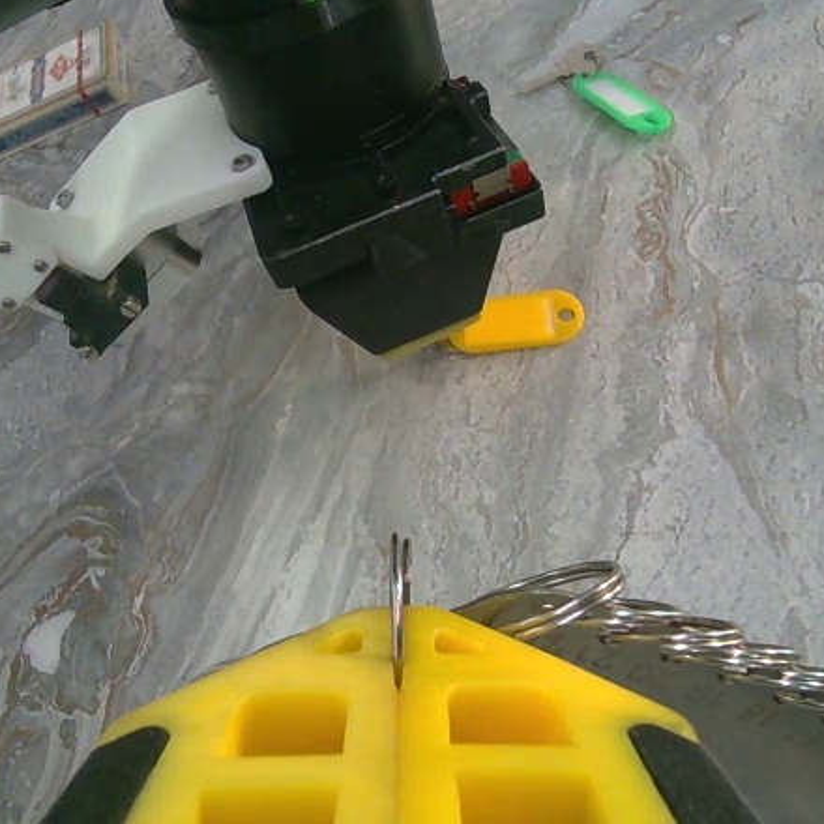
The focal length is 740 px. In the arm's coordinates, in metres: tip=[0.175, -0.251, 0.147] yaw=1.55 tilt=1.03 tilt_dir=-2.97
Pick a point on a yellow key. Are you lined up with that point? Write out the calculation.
Yellow key: pixel (521, 323)
Spot straight below the gripper: (543, 744)
Error right in the picture ≈ 0.008 m (measured in the arm's xy plane; from this camera angle, the point appears left of the landing spot)
Error up in the picture ≈ 0.131 m
Picture right, in the arm's axes = (cos(yaw), sin(yaw)) = (cos(1.55), sin(1.55)) = (0.021, 1.000)
Picture up, in the arm's axes = (-sin(yaw), cos(yaw)) = (-1.000, 0.021)
Move = error right × picture right + error up × picture up = 0.008 × (0.021, 1.000) + 0.131 × (-1.000, 0.021) = (-0.131, 0.011) m
Goal = tip + move = (0.175, -0.251) + (-0.131, 0.011) = (0.044, -0.240) m
Distance to move = √((-0.131)² + 0.011²) = 0.131 m
Lined up (within 0.02 m)? 0.131 ≥ 0.02, so no
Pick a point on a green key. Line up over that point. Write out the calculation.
Green key: pixel (620, 105)
Spot straight below the gripper: (543, 744)
Error right in the picture ≈ 0.057 m
Error up in the picture ≈ 0.226 m
Picture right, in the arm's axes = (cos(yaw), sin(yaw)) = (cos(1.55), sin(1.55)) = (0.021, 1.000)
Picture up, in the arm's axes = (-sin(yaw), cos(yaw)) = (-1.000, 0.021)
Move = error right × picture right + error up × picture up = 0.057 × (0.021, 1.000) + 0.226 × (-1.000, 0.021) = (-0.225, 0.062) m
Goal = tip + move = (0.175, -0.251) + (-0.225, 0.062) = (-0.050, -0.189) m
Distance to move = √((-0.225)² + 0.062²) = 0.233 m
Lined up to begin with (within 0.02 m)? 0.233 ≥ 0.02, so no
